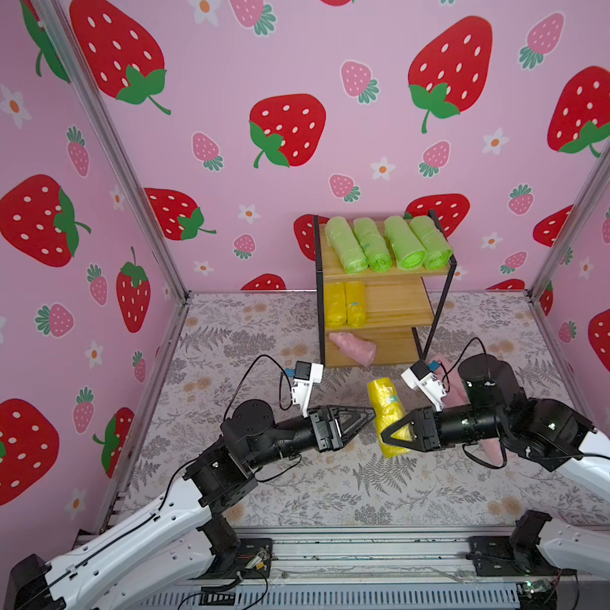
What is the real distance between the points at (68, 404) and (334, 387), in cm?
60.0
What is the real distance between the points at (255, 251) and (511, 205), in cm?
75.2
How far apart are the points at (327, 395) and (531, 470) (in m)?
0.52
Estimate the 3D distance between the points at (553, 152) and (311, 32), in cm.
62.7
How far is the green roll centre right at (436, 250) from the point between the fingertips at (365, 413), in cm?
37.3
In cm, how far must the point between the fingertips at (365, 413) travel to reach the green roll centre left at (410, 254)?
35.1
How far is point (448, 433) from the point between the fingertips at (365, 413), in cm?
13.8
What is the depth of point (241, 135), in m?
0.89
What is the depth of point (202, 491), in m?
0.51
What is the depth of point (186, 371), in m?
1.05
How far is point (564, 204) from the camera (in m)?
1.04
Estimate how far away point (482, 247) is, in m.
1.14
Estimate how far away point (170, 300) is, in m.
1.22
